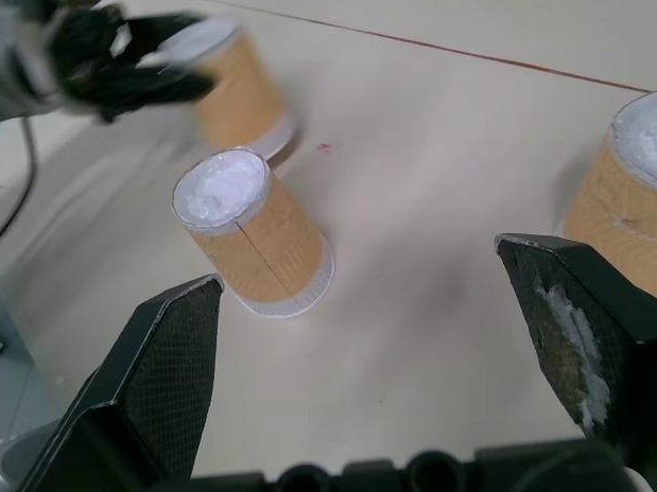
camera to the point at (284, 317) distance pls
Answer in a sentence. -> From where the picture was taken, the point at (284, 317) is about 23.9 cm away.
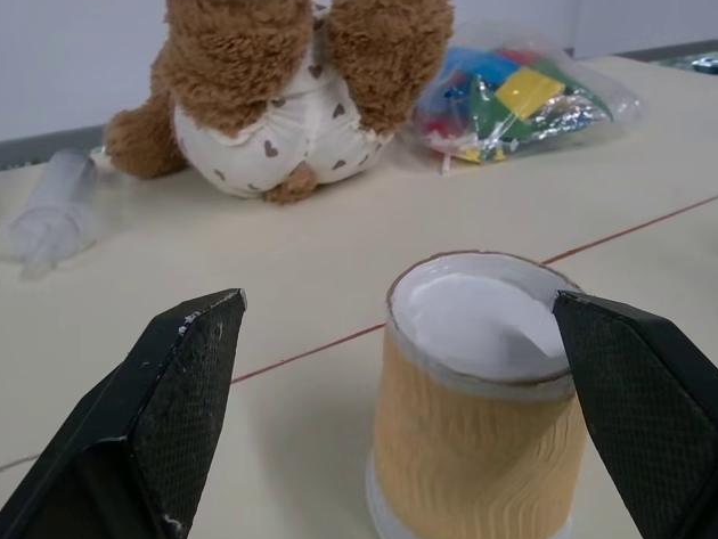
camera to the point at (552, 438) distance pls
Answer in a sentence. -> From where the picture was taken, the point at (552, 438) is about 10.3 cm away.
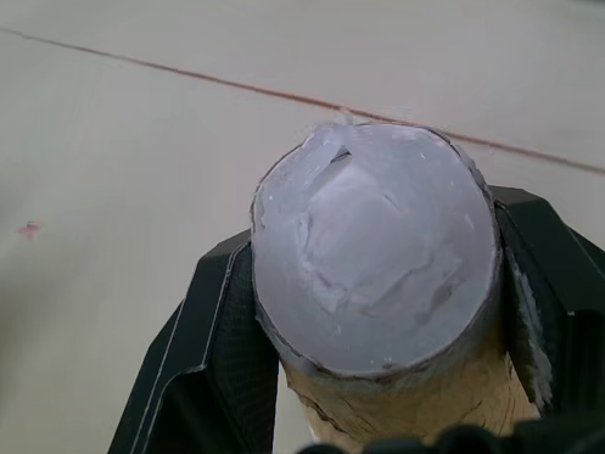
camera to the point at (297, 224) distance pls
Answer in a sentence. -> From where the picture was taken, the point at (297, 224) is about 7.9 cm away.
